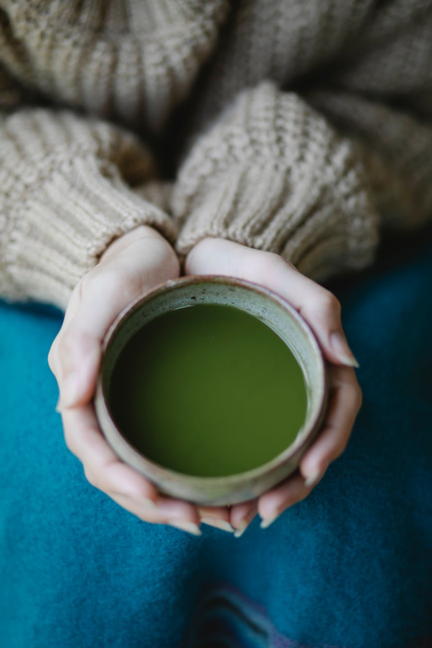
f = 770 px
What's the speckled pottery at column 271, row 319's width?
11.5 cm.

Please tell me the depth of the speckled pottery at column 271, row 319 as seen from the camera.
41.5 cm.

